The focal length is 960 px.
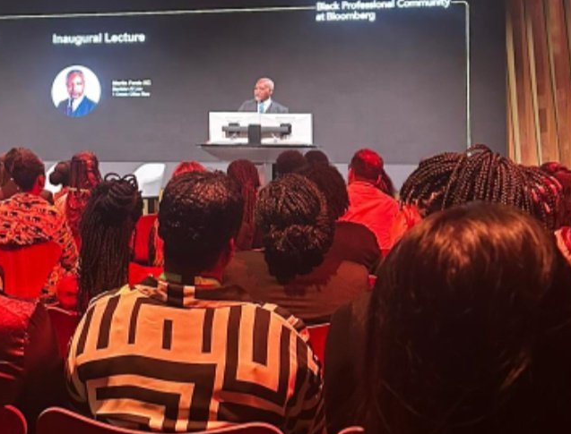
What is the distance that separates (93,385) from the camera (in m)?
2.16

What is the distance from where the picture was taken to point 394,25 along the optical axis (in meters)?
10.1

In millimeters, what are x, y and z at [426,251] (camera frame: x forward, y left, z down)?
(967, -140, 34)

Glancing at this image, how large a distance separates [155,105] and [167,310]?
846cm

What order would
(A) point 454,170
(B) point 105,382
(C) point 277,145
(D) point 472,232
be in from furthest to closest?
1. (C) point 277,145
2. (A) point 454,170
3. (B) point 105,382
4. (D) point 472,232

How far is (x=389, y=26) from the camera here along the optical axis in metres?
10.1

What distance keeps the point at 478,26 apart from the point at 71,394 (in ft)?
27.7

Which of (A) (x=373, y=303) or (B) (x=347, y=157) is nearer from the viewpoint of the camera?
(A) (x=373, y=303)

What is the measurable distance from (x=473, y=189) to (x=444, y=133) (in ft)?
24.6

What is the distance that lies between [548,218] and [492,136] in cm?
729

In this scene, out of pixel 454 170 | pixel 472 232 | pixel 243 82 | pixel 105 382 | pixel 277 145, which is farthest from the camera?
pixel 243 82

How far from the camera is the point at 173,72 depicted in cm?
1040

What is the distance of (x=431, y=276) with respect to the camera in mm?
952

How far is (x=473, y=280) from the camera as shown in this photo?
0.94 meters

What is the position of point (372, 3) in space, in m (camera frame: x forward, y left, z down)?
(10.12, -0.90, -2.22)

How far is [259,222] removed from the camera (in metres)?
3.67

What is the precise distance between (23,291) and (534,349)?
394 cm

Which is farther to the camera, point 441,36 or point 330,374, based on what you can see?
point 441,36

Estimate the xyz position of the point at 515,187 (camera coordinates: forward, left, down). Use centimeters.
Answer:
(265, -62, -8)

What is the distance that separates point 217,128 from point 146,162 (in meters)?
1.18

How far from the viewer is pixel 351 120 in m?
10.1

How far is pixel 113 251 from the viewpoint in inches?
159

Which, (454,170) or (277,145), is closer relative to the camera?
(454,170)
